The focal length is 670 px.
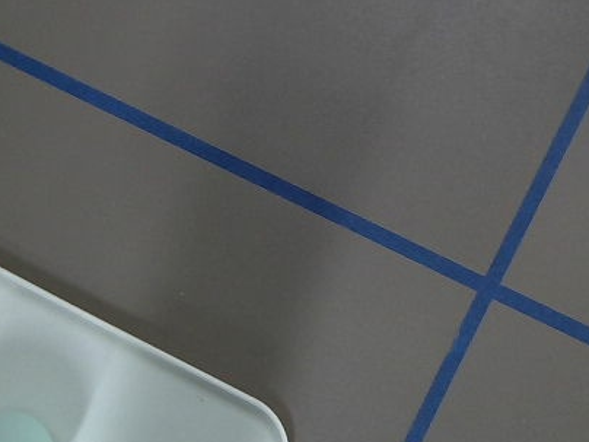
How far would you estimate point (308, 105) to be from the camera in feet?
1.37

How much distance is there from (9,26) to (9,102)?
48 mm

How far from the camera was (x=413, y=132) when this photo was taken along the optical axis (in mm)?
412

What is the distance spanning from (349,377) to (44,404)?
18.8 cm

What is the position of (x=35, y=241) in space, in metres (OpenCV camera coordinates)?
(-0.161, 0.013, 0.423)

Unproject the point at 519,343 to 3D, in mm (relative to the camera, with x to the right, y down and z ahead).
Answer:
(137, 75, 405)

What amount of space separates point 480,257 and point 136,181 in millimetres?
217

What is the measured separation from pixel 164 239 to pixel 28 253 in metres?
0.09

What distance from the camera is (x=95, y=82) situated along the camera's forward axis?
424 mm

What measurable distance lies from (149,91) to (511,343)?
0.27 meters

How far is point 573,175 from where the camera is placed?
15.97 inches

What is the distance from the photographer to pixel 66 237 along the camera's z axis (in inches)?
16.63

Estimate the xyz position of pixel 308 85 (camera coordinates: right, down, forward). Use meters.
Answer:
(0.009, -0.084, 0.417)

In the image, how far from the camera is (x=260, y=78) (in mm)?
418

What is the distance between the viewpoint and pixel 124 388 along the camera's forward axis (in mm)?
414

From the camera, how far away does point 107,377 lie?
41.5 centimetres

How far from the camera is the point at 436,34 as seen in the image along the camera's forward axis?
413mm

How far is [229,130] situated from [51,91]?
0.11 m
